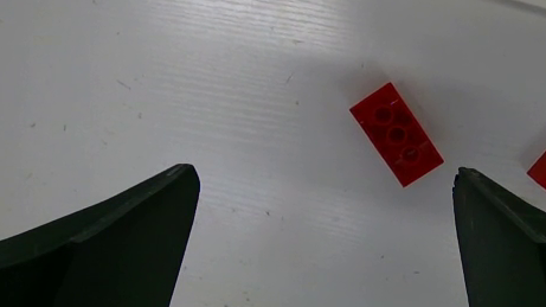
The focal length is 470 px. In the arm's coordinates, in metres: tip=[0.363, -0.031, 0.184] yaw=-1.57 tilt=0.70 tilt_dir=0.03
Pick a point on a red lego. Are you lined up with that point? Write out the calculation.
Red lego: at (381, 114)
Going straight down, the gripper lands at: (335, 105)
Gap right in the picture ~ 0.030 m
Gap up in the picture ~ -0.003 m
Picture right, in the arm's axes = (cos(yaw), sin(yaw)) = (cos(-1.57), sin(-1.57)) = (0.001, -1.000)
Picture up, in the arm's axes = (-sin(yaw), cos(yaw)) = (1.000, 0.001)
Move = gap right * picture right + gap up * picture up = 0.030 * (0.001, -1.000) + (-0.003) * (1.000, 0.001) = (-0.003, -0.030) m
Goal = tip + move = (0.363, -0.031) + (-0.003, -0.030) = (0.360, -0.061) m
Length of the move = sqrt((-0.003)**2 + (-0.030)**2) = 0.030 m
Lined up (within 0.02 m)? 0.030 >= 0.02, so no
